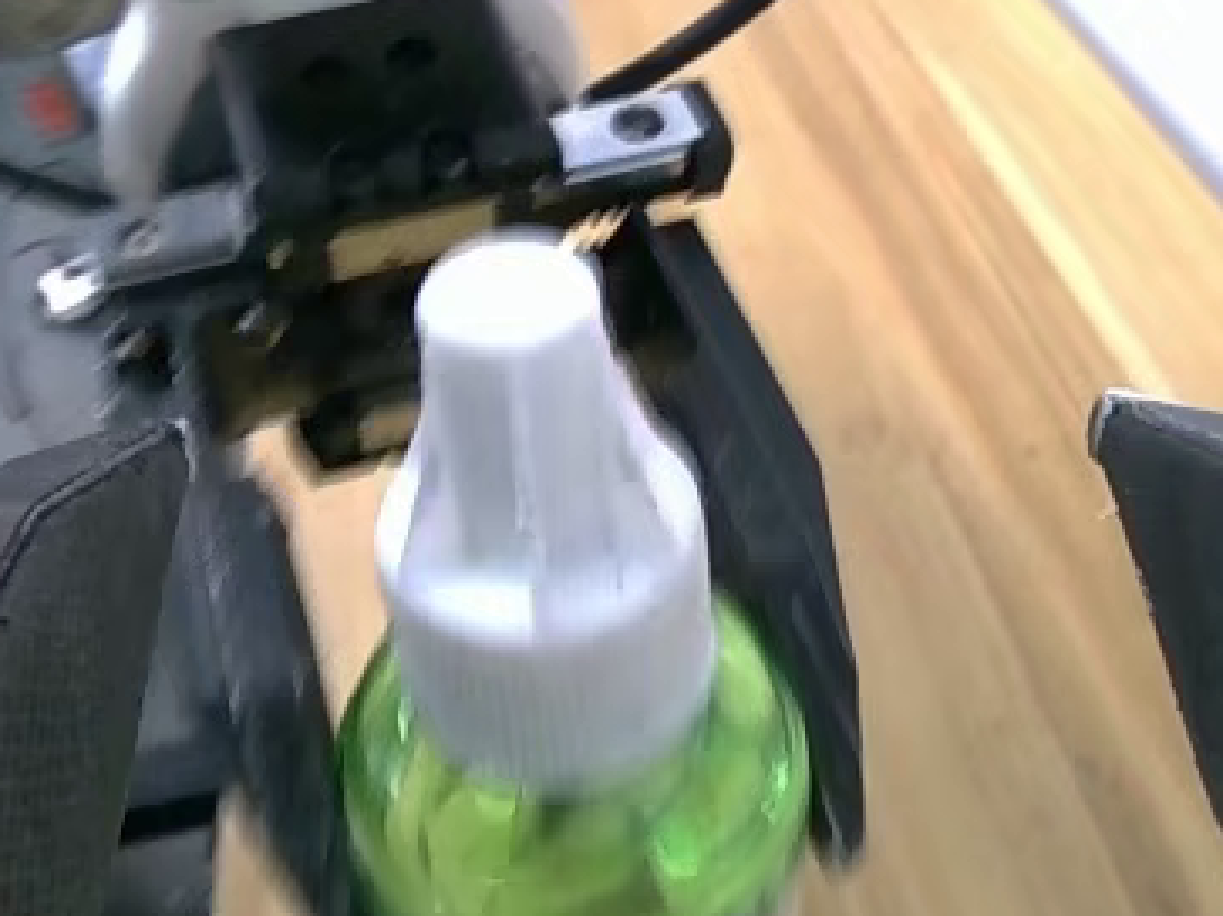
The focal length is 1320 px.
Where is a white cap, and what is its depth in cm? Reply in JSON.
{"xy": [540, 523], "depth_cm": 9.6}
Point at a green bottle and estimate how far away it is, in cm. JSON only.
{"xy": [571, 732], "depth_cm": 10.4}
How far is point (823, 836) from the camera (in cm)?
12.4
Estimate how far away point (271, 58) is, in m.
0.149
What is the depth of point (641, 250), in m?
0.158
